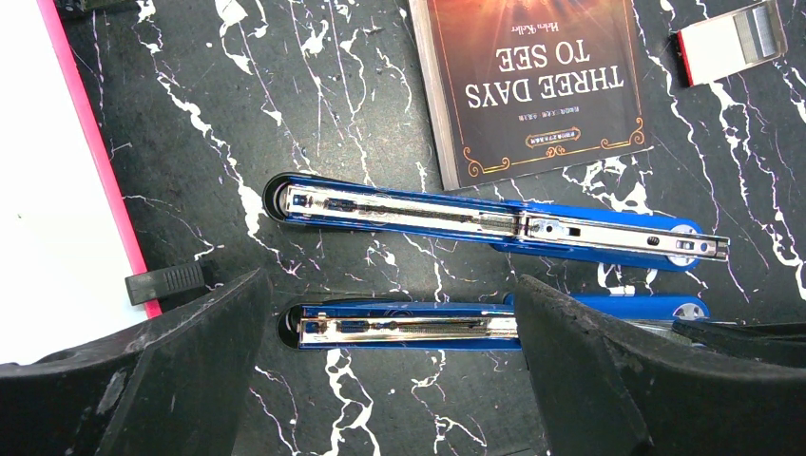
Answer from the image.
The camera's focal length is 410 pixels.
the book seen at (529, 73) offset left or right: 8.3 centimeters right
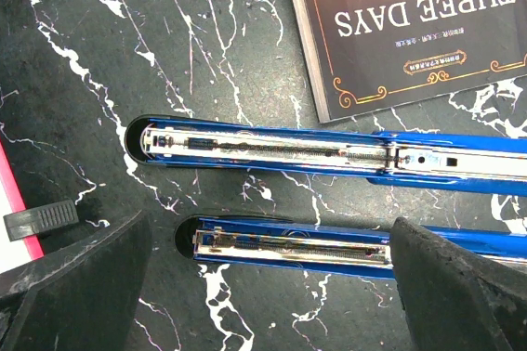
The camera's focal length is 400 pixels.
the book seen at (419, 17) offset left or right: 8.6 centimeters right
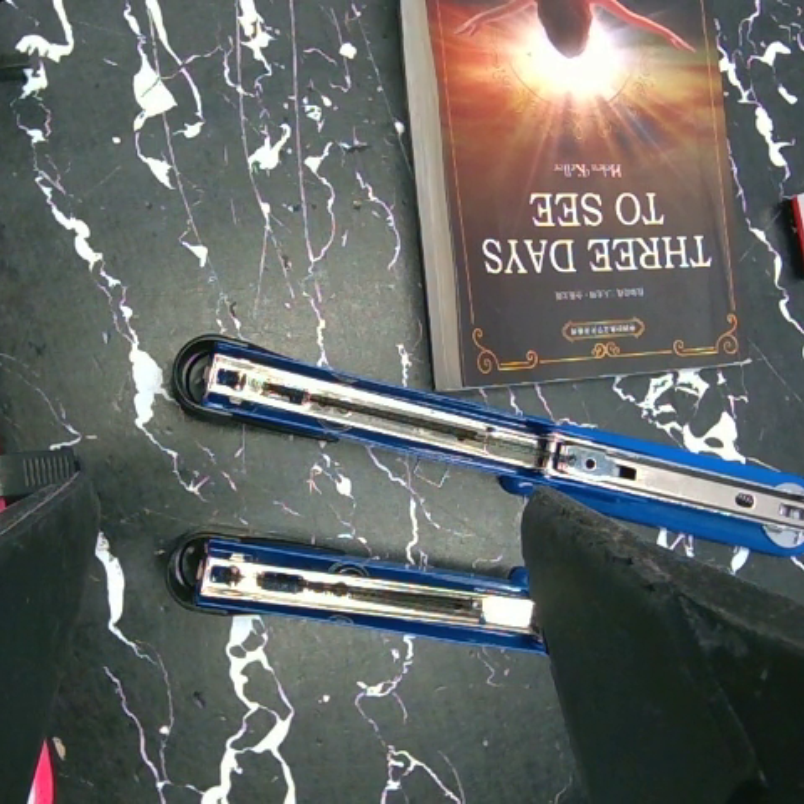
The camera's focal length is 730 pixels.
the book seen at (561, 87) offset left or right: 10.3 centimeters right
